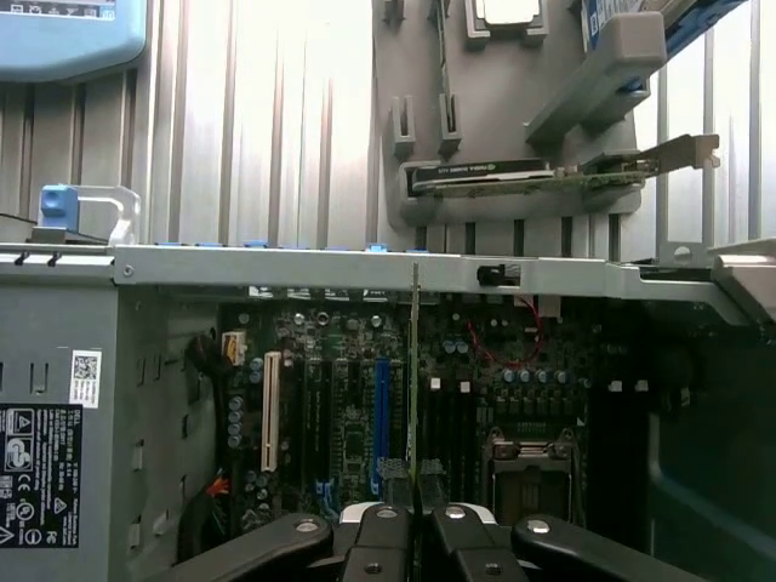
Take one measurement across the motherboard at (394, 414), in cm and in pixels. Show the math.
Actual size ≈ 27.8 cm
Edges: (220, 416), (585, 413)
Apparent size = √((585 - 220)² + (416 - 413)²) = 365 px
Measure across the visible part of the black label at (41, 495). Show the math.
Actual size ≈ 6.3 cm
Edges: (41, 405), (41, 547)
Apparent size = 547 - 405 = 142 px
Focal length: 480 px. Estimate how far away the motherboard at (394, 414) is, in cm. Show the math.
Depth = focal length · actual size / apparent size = 480 · 27.8 / 365 = 36.6 cm
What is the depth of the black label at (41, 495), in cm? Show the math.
Depth = focal length · actual size / apparent size = 480 · 6.3 / 142 = 21.3 cm
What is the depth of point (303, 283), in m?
0.21
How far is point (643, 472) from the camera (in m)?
0.37
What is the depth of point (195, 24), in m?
0.38
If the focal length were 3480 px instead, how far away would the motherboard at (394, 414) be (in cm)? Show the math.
Depth = focal length · actual size / apparent size = 3480 · 27.8 / 365 = 265.1 cm
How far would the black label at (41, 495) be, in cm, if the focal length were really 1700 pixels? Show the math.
Depth = focal length · actual size / apparent size = 1700 · 6.3 / 142 = 75.4 cm
